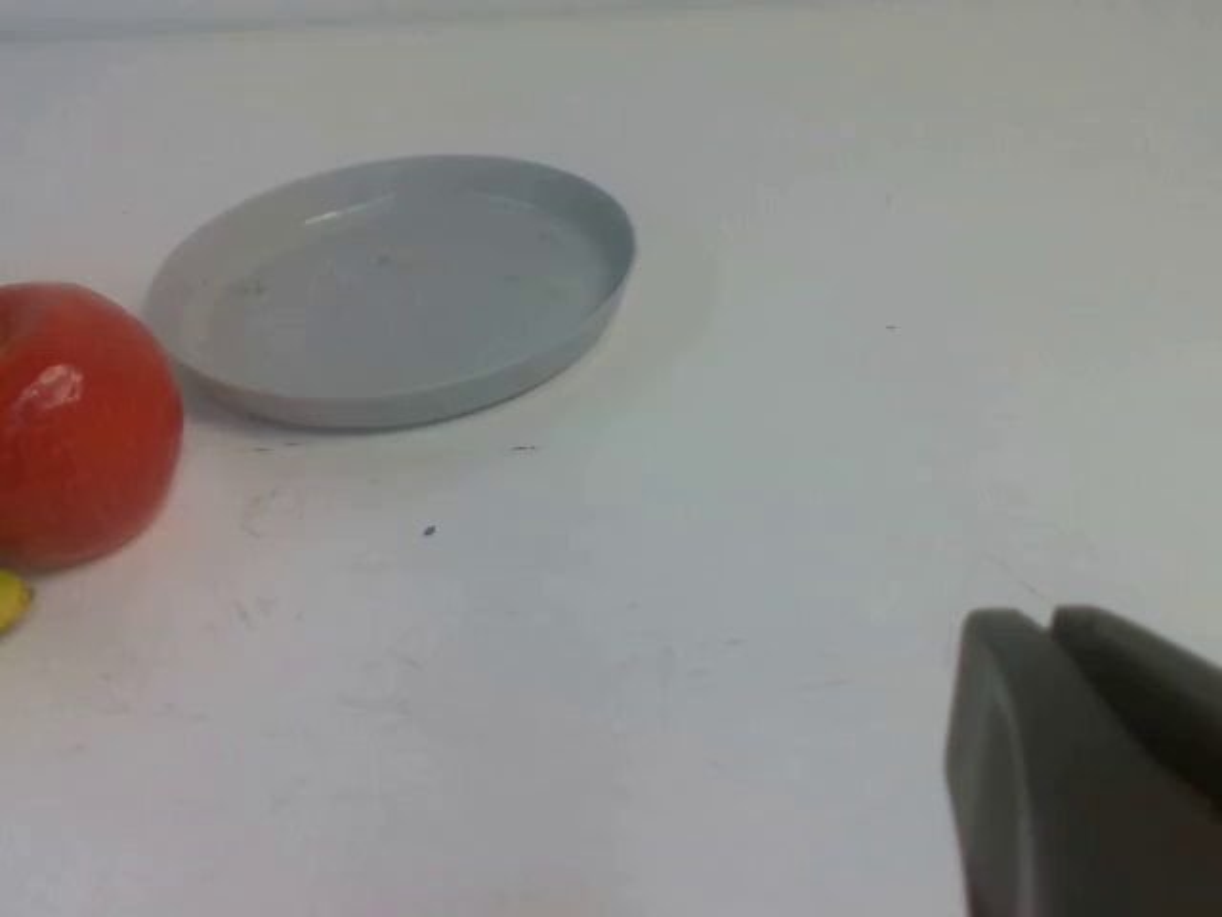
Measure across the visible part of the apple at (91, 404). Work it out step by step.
Real size: about 7.9 cm
Opposite edges: (91, 291), (91, 558)
Apparent size = 558 - 291 = 267 px
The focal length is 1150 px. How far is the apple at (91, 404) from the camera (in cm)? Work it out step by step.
Distance from the camera = focal length * real size / apparent size = 1150 * 7.9 / 267 = 34.0 cm
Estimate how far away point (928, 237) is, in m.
0.470
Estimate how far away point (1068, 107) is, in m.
0.564
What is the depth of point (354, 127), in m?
0.601
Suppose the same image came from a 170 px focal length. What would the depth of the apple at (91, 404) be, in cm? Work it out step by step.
Distance from the camera = focal length * real size / apparent size = 170 * 7.9 / 267 = 5.0 cm
